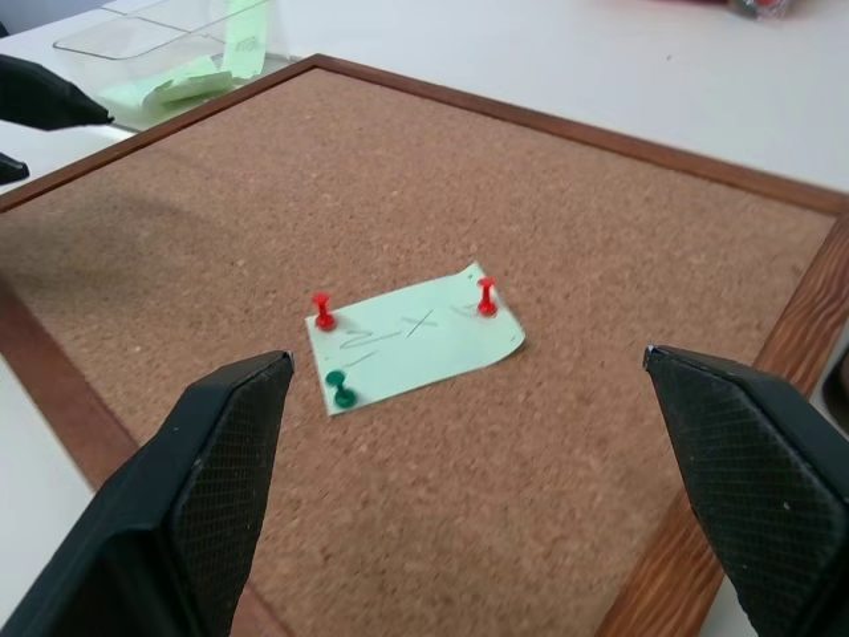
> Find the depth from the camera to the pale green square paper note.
The depth is 20.3cm.
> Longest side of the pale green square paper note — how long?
I'd say 7.7cm.
